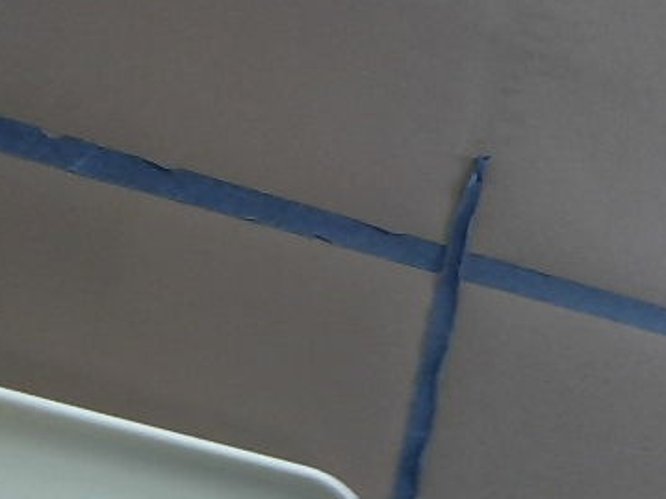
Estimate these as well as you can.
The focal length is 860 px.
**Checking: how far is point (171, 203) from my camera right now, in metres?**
0.257 metres

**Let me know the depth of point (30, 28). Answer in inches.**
9.7 inches

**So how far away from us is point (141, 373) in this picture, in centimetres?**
25.1 centimetres

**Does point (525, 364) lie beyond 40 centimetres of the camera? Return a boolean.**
False

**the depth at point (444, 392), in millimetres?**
285 millimetres

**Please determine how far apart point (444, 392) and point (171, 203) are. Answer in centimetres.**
10.7 centimetres

